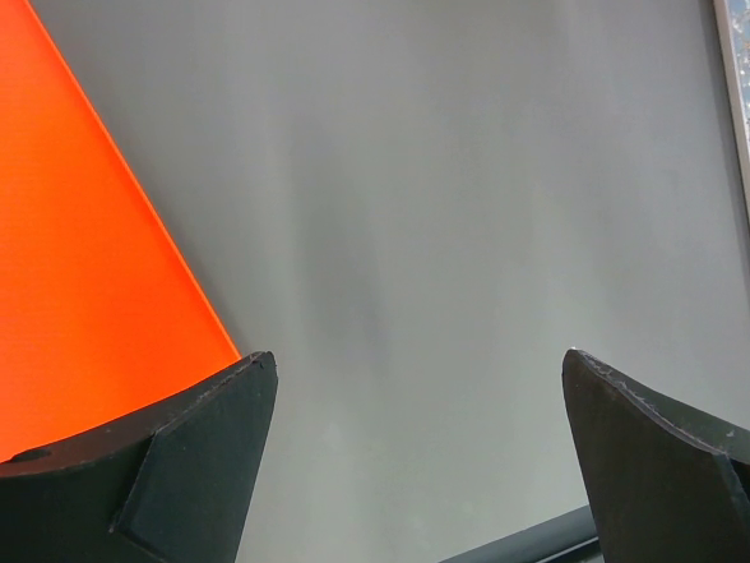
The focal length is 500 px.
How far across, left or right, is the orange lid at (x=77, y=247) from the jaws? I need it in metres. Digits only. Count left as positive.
0.177

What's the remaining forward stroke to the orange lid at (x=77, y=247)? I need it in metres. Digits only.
0.102

